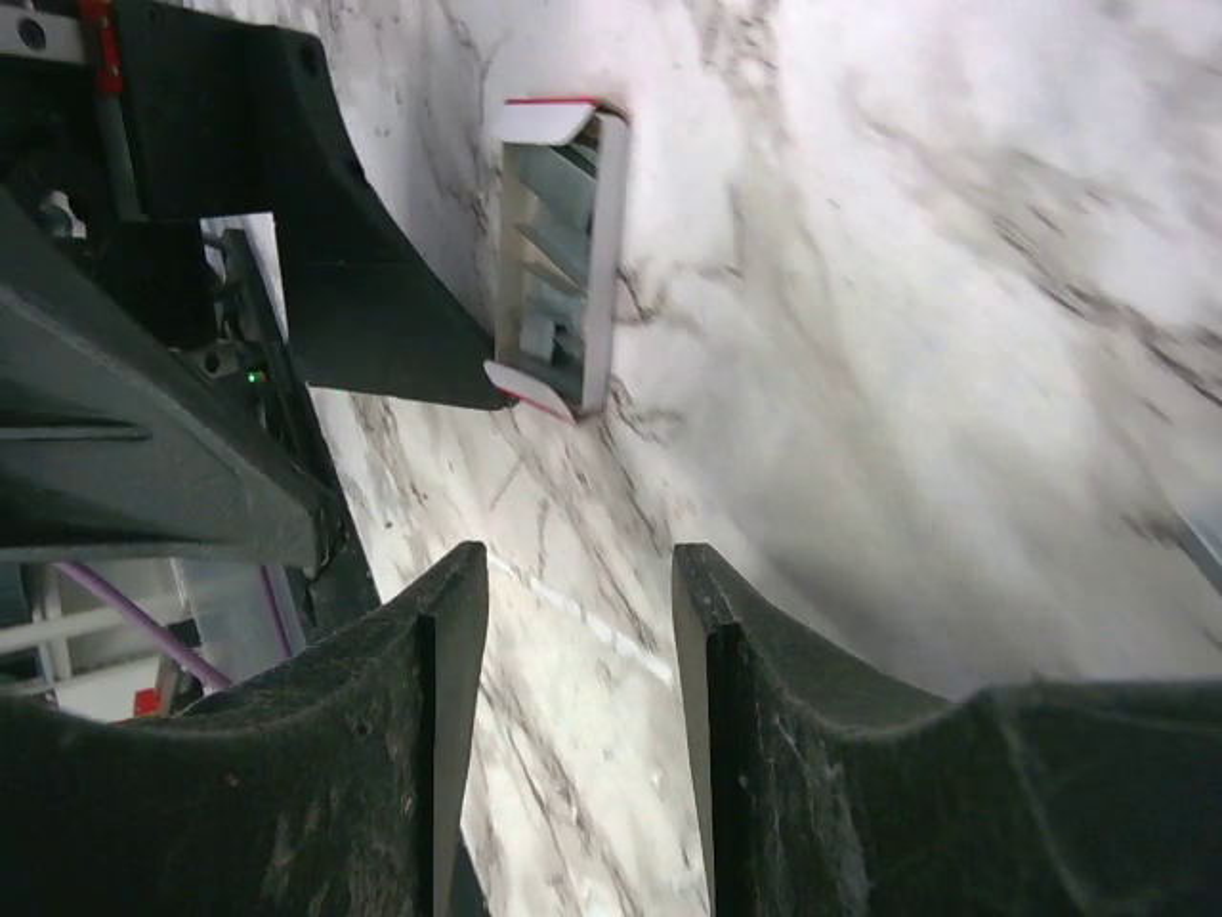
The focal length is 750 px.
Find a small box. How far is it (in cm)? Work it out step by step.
Pixel: (566, 144)
Edges: (551, 410), (563, 99)
Size in the image = sqrt((563 - 551)**2 + (410 - 99)**2) = 311 px
Physical size ~ 7.5 cm
Distance from the camera = focal length * physical size / size in the image = 750 * 7.5 / 311 = 18.1 cm
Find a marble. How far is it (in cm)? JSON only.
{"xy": [919, 314], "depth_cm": 12.2}
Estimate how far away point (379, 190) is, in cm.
27.2
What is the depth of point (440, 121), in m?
0.232
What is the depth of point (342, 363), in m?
0.229
